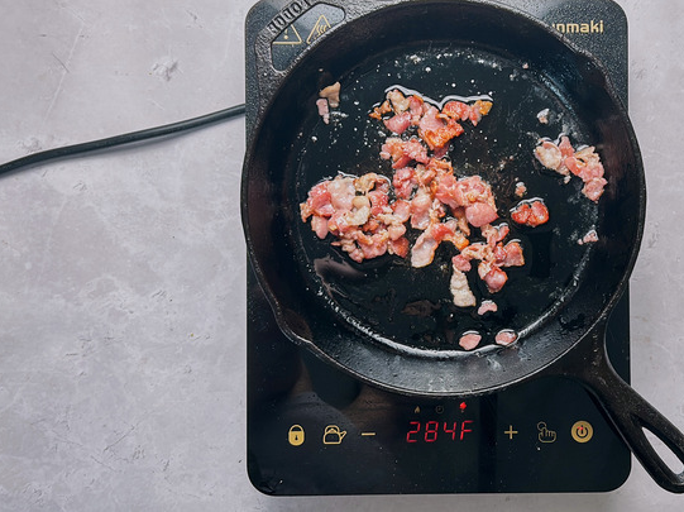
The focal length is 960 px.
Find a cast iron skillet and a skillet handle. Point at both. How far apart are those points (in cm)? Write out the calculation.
Cast iron skillet: pixel (416, 302), depth ≈ 67.8 cm
Skillet handle: pixel (635, 416), depth ≈ 60.4 cm
Offset in the image plane ≈ 15.6 cm
Depth offset = 67.8 − 60.4 = 7.4 cm
Straight-line distance = √(offset in the image plane² + depth offset²) = √(15.6² + 7.4²) = 17.3 cm
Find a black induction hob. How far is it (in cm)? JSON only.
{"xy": [424, 431], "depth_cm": 67.4}
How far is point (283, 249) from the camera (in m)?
0.680
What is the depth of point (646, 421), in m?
0.600
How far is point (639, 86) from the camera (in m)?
0.722
